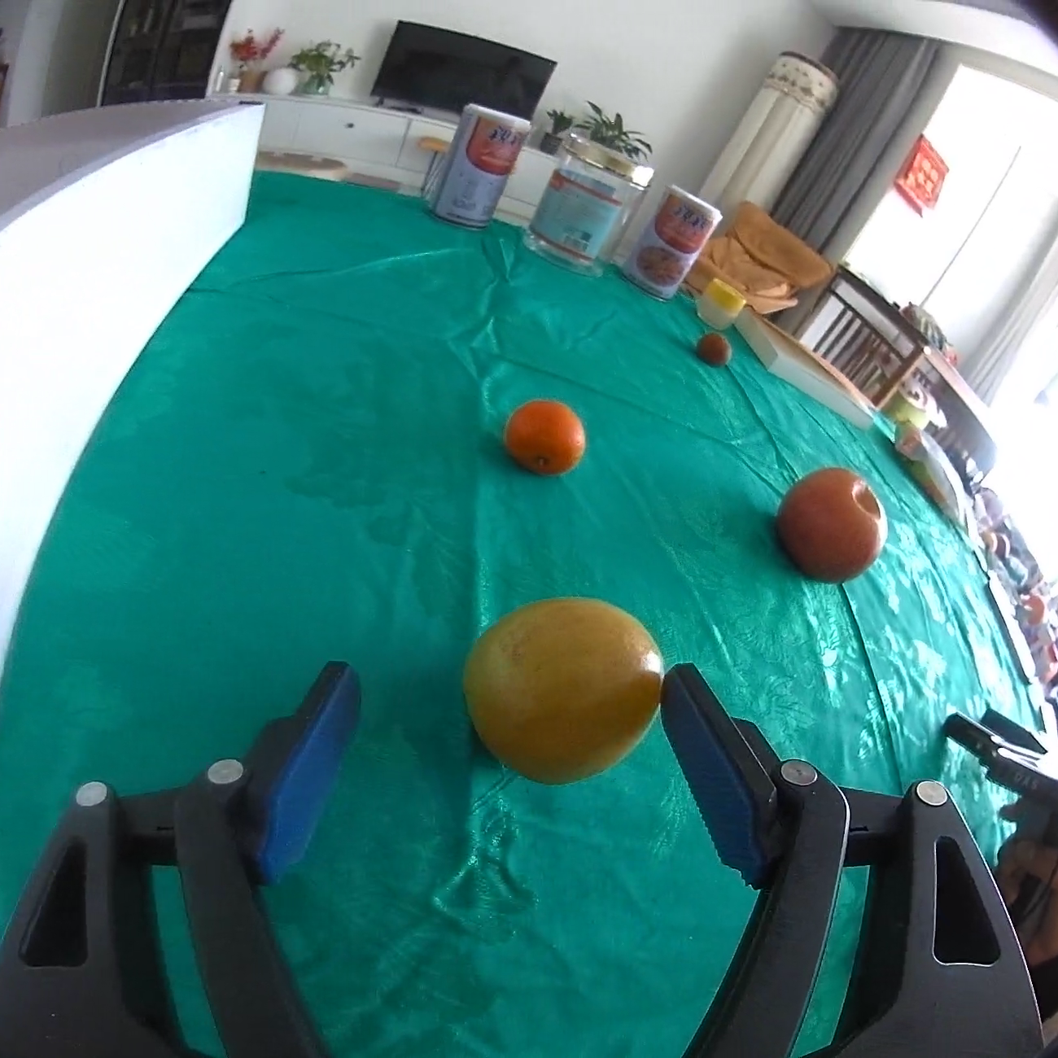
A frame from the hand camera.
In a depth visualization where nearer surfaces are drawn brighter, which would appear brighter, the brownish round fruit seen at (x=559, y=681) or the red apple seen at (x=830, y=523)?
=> The brownish round fruit
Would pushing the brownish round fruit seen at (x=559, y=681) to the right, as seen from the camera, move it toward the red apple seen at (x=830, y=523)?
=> Yes
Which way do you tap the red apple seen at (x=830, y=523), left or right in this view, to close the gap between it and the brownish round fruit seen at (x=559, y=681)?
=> Left
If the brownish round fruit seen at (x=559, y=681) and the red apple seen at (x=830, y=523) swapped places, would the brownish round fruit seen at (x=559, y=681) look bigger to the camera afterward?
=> No
